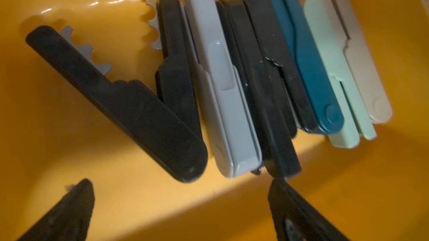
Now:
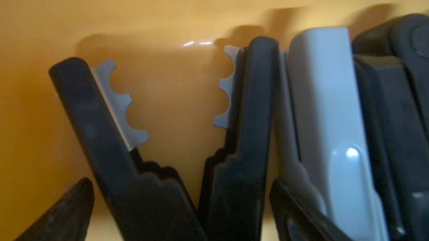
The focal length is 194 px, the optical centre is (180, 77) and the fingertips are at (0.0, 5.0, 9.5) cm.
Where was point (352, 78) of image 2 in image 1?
[215, 7]
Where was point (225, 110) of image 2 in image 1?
[157, 38]
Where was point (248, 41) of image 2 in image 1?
out of view
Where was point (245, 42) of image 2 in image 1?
out of view
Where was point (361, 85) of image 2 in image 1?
[221, 12]
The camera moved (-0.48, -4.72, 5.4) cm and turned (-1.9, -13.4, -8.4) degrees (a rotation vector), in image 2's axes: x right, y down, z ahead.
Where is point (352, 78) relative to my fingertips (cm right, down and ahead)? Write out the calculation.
Match in image 1: (215, 7)
Lens distortion: small
With the camera's turn undone = (215, 7) rotated by (1.9, 13.4, 8.4) degrees = (277, 4)
Disparity in x = 277 - 352 = -75 px
Pixels from centre = 277 - 180 = 97 px
Depth = (focal length × move right - pixels from centre × move ahead) / disparity = (194 × (-0.48) - 97 × 5.4) / (-75) = (-93.12 - 523.8) / (-75) = -616.92 / (-75) = 8.2 cm
Right of the camera = (x - centre x) × depth / focal length = (352 - 180) × 8.2 / 194 = 7.3 cm
Down from the camera = (y - centre y) × depth / focal length = (78 - 77) × 8.2 / 194 = 0.0 cm
From the fingertips = (right, down, depth) - fingertips = (7.3, 0.0, 8.2) - (0.0, 5.0, 9.5) = (7.3, -5.0, -1.3) cm
Between the fingers? no
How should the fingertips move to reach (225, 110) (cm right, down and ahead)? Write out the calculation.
Match in image 1: (157, 38)
Lens distortion: small, but non-square pixels can throw off triangulation
Depth ≈ 11.0 cm
Right of the camera = (x - centre x) × depth / focal length = (225 - 180) × 11.0 / 194 = 2.6 cm
Down from the camera = (y - centre y) × depth / focal length = (110 - 77) × 11.0 / 194 = 1.9 cm
From the fingertips = (right, down, depth) - fingertips = (2.6, 1.9, 11.0) - (0.0, 5.0, 9.5) = (2.6, -3.1, 1.5) cm
Between the fingers? no
